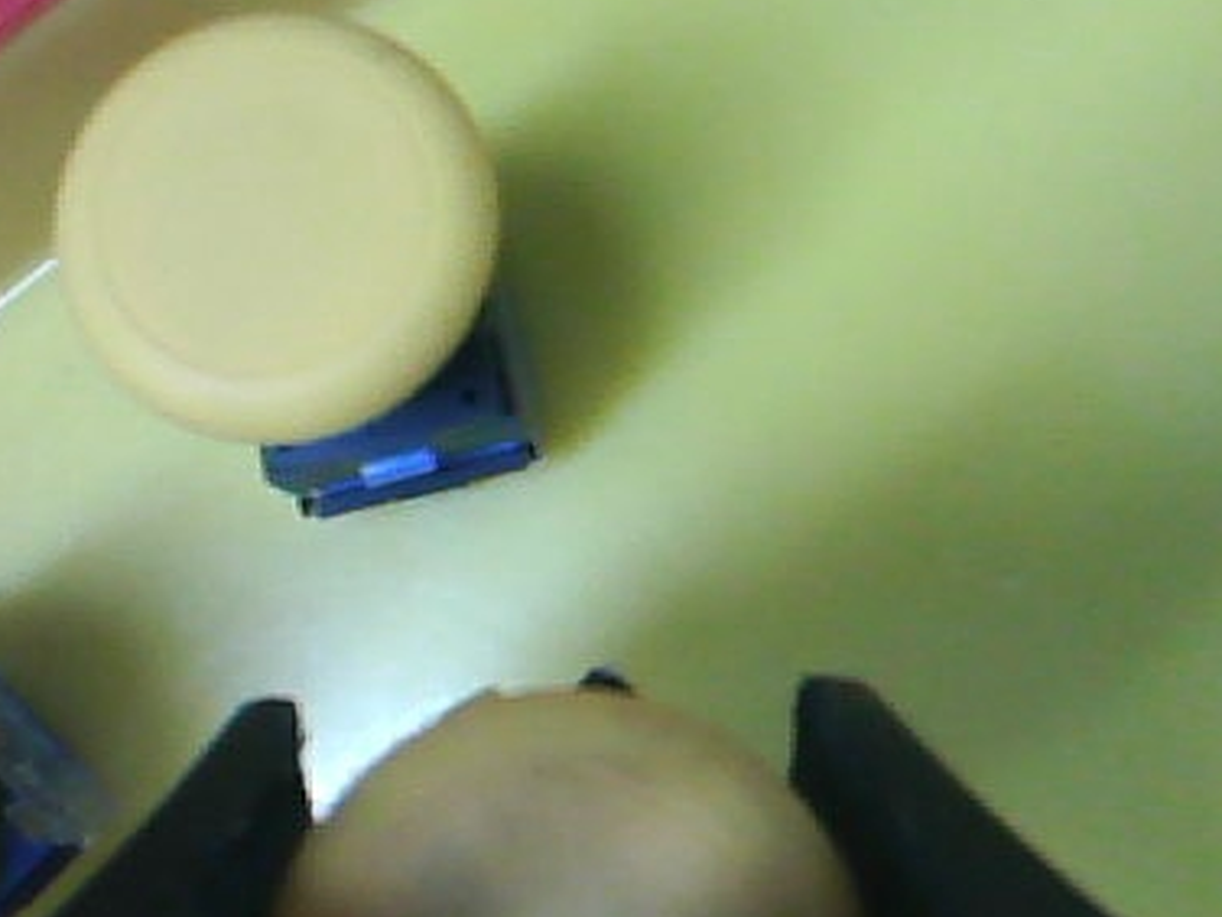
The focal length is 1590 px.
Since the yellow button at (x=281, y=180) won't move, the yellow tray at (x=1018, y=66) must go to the left in the image to meet it.
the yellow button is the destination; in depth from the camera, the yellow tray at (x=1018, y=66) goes closer
